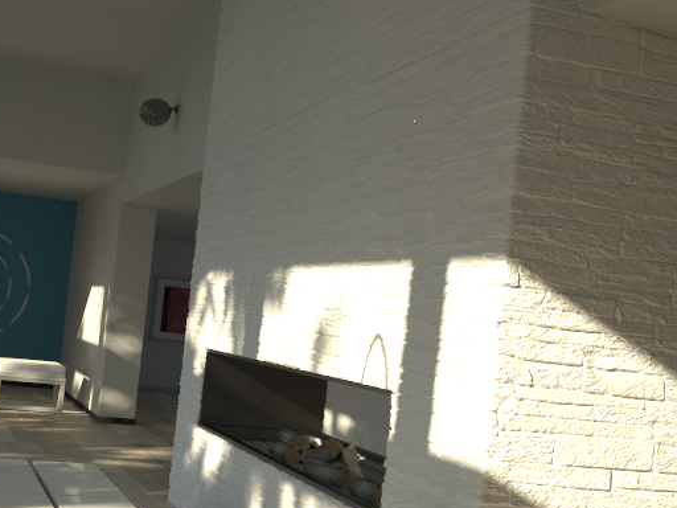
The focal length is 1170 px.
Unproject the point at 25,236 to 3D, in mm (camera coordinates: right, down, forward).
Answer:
(-3596, -203, 13456)

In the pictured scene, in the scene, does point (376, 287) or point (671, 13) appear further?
point (376, 287)

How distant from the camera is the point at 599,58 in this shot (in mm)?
3139

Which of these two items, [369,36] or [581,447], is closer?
[581,447]

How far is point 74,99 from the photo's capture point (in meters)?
10.3

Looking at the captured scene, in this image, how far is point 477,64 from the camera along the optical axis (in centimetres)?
333

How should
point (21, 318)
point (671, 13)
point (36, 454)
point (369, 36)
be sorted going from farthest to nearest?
point (21, 318), point (36, 454), point (369, 36), point (671, 13)

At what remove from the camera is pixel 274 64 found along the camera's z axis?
5.41 meters

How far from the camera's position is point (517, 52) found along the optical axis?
3.11 metres

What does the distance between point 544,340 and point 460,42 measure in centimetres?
94

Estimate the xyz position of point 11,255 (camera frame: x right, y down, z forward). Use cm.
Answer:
(-375, 2, 1339)

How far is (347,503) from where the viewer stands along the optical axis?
12.8 feet

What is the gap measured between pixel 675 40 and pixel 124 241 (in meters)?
7.73

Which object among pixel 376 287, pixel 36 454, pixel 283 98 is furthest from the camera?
pixel 36 454

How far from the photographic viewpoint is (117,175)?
1046cm

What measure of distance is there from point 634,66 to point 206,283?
3.46 metres

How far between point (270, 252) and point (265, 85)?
2.95 feet

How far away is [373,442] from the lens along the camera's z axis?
924 cm

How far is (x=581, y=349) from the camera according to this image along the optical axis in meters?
3.10

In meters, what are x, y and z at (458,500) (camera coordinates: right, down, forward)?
(0.32, 0.66, 3.10)

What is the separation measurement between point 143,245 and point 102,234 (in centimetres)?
106

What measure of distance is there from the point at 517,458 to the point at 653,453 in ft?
1.35

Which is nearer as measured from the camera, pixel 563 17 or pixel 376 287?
pixel 563 17
